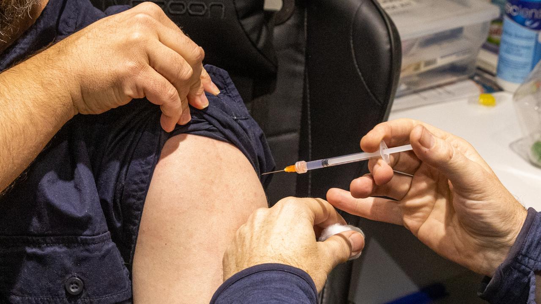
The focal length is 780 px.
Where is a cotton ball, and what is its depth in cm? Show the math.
Position in the image: (338, 230)
Edges: (323, 230), (363, 237)
Span in the image = sqrt((363 - 323)**2 + (237 - 230)**2) = 41 px
Physical span ~ 3.5 cm
Depth = focal length * physical span / span in the image = 780 * 3.5 / 41 = 66.6 cm
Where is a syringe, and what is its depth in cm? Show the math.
Position in the image: (345, 159)
Edges: (262, 174), (412, 148)
Span in the image = sqrt((412 - 262)**2 + (174 - 148)**2) = 152 px
Physical span ~ 12.9 cm
Depth = focal length * physical span / span in the image = 780 * 12.9 / 152 = 66.2 cm
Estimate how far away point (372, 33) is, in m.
0.728
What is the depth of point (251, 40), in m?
0.722
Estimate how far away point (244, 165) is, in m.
0.652
